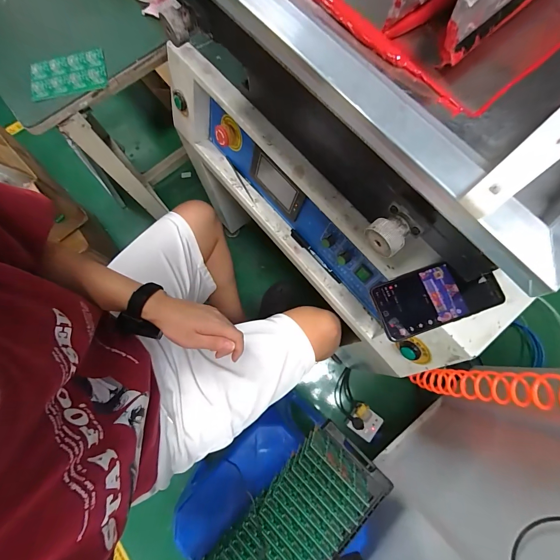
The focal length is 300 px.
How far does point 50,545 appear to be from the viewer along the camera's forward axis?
0.190 meters

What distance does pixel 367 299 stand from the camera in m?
0.541

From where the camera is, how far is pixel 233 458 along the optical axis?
0.580 metres

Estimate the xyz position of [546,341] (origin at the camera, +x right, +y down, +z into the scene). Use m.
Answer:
(0.934, 0.216, 1.047)

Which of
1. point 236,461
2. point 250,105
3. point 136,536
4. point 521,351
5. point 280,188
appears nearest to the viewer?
point 250,105

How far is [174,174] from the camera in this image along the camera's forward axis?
1188 mm

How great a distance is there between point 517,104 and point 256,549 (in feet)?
2.138

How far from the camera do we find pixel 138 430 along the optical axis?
0.321 m

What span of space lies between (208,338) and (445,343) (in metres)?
0.333

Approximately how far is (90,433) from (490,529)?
1.993ft

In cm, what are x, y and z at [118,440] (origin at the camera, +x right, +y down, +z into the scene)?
(-15.6, 15.5, 28.9)

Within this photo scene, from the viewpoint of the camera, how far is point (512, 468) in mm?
598

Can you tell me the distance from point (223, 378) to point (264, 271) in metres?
0.653

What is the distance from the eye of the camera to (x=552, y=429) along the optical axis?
1.825 ft

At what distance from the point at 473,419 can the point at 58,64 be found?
1227 millimetres

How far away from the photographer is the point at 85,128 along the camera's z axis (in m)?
0.564

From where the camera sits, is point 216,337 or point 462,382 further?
point 462,382

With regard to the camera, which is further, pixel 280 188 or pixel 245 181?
pixel 280 188

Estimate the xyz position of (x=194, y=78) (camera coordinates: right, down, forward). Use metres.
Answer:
(-0.148, -0.350, 0.520)

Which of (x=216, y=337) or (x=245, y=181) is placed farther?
(x=245, y=181)

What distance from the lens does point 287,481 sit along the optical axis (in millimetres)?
502

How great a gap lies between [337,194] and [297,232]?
0.494 feet

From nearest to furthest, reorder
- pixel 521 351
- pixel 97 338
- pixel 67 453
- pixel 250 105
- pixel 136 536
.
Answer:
pixel 67 453 → pixel 97 338 → pixel 250 105 → pixel 136 536 → pixel 521 351
